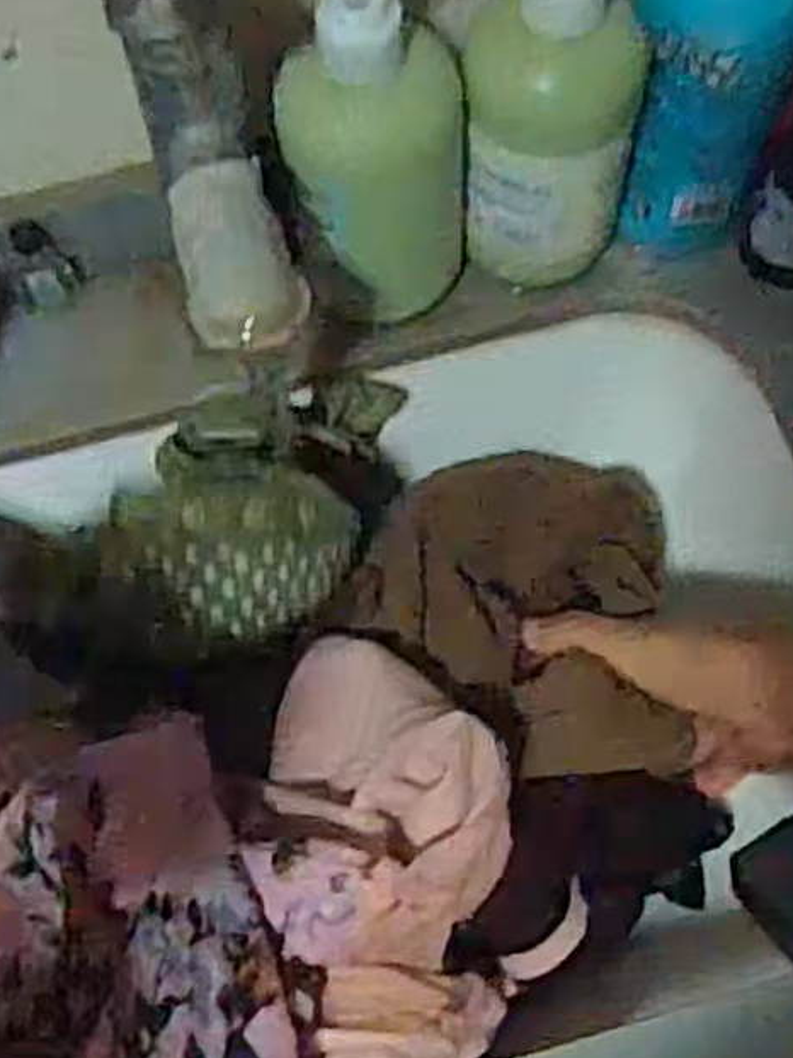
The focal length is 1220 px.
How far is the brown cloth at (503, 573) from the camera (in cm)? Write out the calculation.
Edges: (330, 606), (659, 606)
True span ≈ 13.7 cm
Span in the image = 659 - 330 = 329 px
Distance = focal length * true span / span in the image = 1220 * 13.7 / 329 = 50.8 cm
